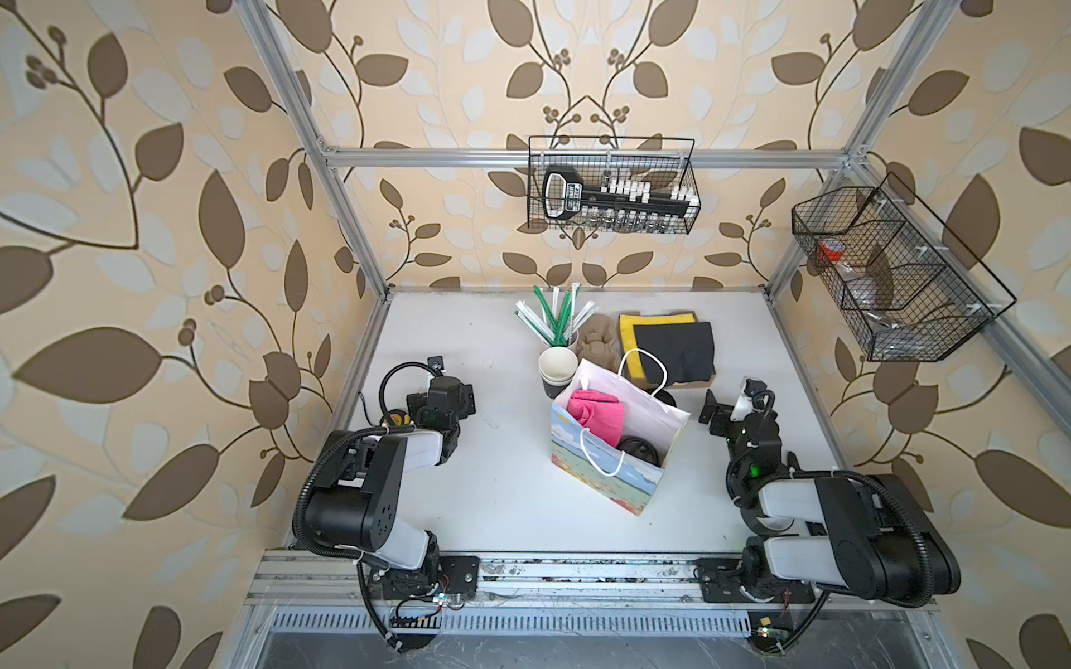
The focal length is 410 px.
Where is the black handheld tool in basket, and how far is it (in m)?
(565, 196), 0.860 m
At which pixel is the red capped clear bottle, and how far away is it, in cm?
(829, 246), 88.2 cm
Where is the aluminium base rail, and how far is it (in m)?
(511, 582), 0.763 m
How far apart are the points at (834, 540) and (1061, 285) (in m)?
0.482
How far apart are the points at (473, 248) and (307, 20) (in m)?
0.569
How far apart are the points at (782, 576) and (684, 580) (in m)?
0.200
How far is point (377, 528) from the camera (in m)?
0.454
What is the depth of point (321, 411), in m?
0.990
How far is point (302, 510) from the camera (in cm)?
42.2
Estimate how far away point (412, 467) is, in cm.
59.1
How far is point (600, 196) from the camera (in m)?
0.845
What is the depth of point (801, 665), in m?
0.677
